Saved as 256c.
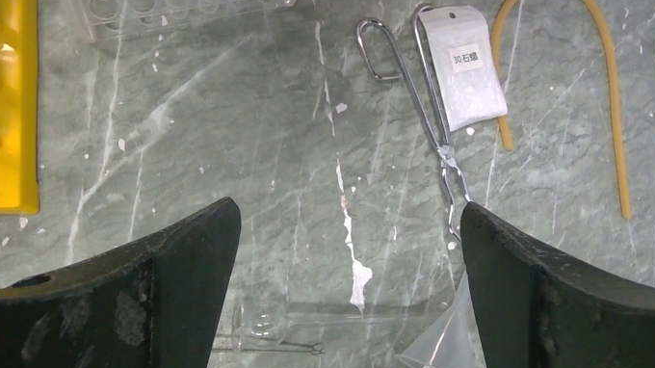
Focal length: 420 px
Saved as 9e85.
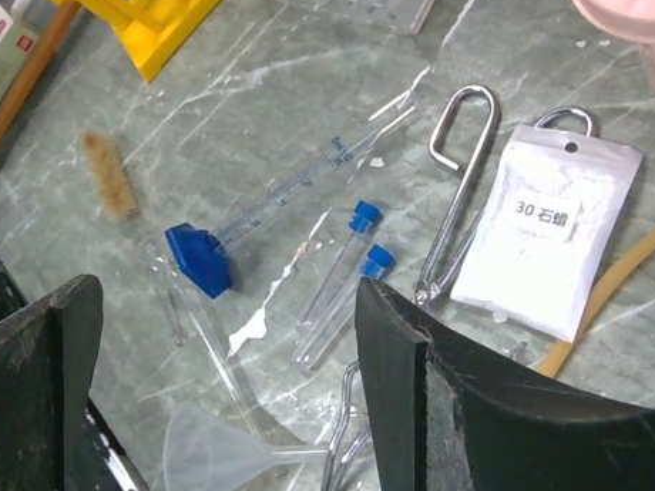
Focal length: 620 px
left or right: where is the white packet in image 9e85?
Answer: right
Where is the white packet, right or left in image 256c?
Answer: right
